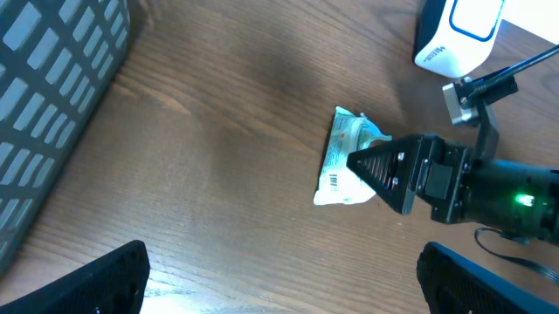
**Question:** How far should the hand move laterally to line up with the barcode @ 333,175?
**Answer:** Right 6.1 centimeters

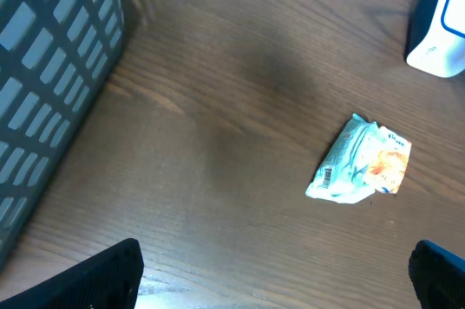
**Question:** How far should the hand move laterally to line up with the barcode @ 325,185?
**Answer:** Right 6.1 centimeters

